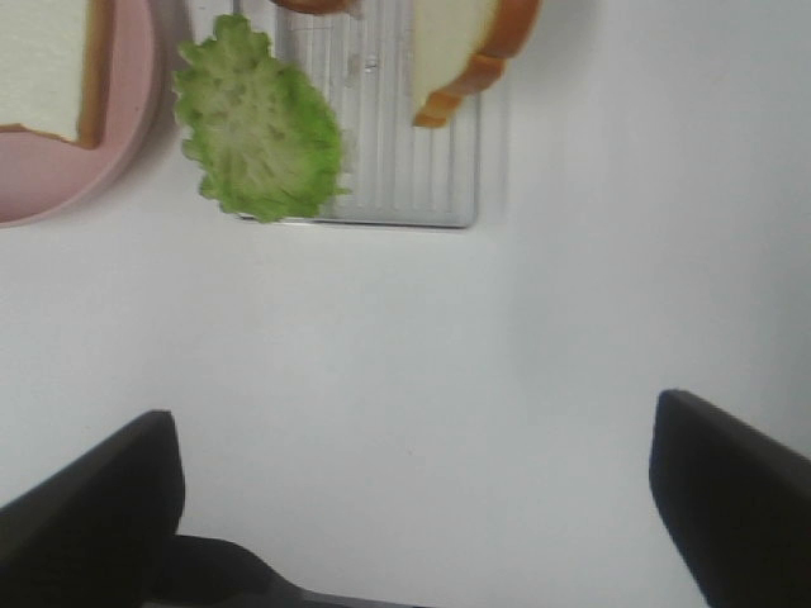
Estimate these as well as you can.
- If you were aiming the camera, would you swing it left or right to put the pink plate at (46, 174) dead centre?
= left
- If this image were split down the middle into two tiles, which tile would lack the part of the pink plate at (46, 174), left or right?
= right
